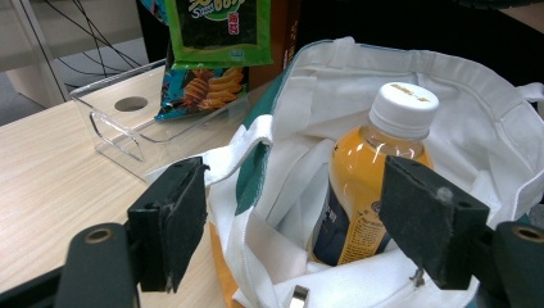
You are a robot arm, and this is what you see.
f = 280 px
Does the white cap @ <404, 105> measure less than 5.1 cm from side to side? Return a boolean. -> True
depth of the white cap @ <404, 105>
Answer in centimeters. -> About 13 cm.
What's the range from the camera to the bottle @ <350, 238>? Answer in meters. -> Close to 0.18 m.
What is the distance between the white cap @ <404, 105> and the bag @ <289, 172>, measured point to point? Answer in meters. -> Around 0.20 m, point to point.
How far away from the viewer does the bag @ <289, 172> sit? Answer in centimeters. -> It's roughly 32 cm from the lens.
